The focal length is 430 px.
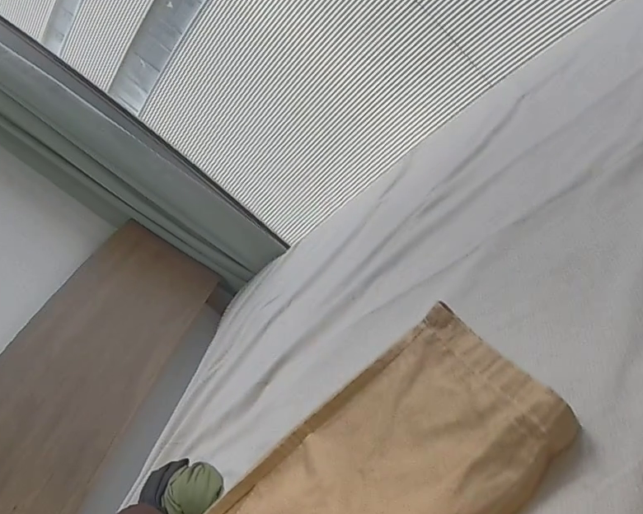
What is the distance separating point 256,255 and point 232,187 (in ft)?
0.796

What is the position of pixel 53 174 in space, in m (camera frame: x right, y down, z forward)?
(-0.931, -0.338, 1.403)

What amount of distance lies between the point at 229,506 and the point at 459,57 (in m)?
1.140

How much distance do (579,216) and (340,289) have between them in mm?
423

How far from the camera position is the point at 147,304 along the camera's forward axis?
4.286ft

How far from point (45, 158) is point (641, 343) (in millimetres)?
1663

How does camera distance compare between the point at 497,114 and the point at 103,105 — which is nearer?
the point at 497,114

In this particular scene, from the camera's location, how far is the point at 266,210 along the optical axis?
1465 mm

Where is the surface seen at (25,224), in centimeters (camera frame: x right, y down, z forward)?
(-97.2, -15.9, 127.7)

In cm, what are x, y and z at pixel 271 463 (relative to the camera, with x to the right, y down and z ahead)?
(-5.8, 23.1, 44.3)

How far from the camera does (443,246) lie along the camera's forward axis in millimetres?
550

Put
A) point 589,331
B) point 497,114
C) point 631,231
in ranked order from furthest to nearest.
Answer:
point 497,114 → point 631,231 → point 589,331

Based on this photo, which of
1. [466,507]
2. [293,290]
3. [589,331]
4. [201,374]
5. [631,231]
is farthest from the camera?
[201,374]

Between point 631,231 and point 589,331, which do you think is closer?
point 589,331

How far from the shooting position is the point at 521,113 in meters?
0.698

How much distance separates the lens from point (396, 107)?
1192 mm

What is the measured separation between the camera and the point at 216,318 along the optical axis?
146.1 centimetres

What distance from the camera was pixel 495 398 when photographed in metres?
0.286

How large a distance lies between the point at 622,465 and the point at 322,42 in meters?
1.203

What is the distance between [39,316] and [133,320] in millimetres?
281

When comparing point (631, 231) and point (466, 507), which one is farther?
point (631, 231)

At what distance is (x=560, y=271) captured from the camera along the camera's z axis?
342 millimetres

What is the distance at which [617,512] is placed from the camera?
0.163 m
